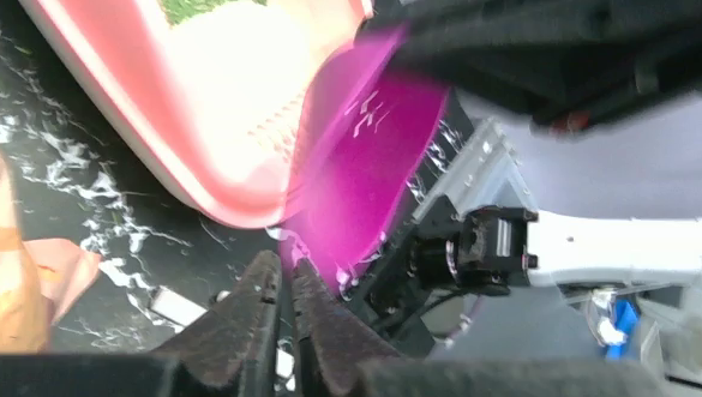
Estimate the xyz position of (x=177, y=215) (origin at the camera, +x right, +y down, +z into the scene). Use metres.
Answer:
(-0.152, 0.015, 0.437)

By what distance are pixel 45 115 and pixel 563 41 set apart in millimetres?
365

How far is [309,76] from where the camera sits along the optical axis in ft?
1.865

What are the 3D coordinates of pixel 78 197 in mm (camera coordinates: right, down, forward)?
(-213, -1, 383)

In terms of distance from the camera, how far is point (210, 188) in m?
0.369

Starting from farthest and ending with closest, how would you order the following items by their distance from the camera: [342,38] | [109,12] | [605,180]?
[605,180] → [342,38] → [109,12]

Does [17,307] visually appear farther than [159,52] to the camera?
No

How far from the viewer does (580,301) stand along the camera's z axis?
897 mm

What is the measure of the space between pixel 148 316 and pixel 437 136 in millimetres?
457

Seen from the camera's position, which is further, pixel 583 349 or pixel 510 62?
pixel 583 349

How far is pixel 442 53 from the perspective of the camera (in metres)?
0.195

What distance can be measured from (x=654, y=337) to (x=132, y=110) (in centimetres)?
95.4

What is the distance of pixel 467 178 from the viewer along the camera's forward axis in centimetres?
74.4

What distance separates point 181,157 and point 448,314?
42.2 cm

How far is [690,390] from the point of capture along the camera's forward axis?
6.849 ft

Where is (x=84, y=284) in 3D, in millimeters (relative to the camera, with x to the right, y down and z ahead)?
(-200, 65, 368)

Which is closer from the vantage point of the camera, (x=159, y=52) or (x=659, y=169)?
(x=159, y=52)

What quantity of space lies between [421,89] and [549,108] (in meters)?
0.051

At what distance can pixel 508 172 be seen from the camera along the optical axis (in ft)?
2.692

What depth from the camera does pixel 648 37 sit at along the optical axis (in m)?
0.172

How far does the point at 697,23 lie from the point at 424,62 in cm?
8.2

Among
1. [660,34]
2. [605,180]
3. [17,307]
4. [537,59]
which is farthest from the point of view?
[605,180]

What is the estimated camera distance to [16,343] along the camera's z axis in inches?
10.15
